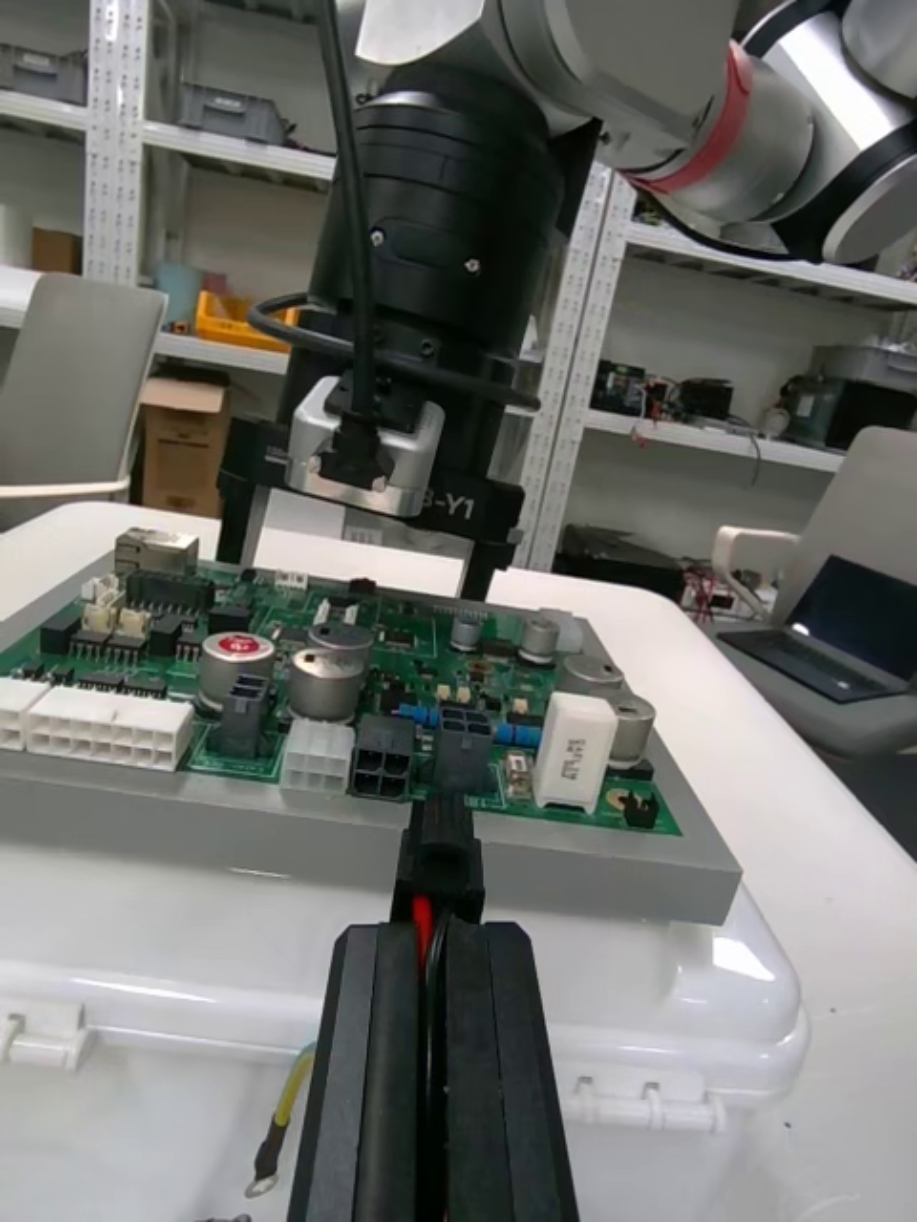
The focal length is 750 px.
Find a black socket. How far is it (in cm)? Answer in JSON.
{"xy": [377, 762], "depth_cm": 16.4}
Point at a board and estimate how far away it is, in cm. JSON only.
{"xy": [344, 671], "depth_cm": 18.7}
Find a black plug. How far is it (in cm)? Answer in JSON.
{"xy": [442, 860], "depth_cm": 11.4}
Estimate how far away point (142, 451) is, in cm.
228.8
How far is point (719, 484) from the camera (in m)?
2.82
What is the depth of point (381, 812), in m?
0.16
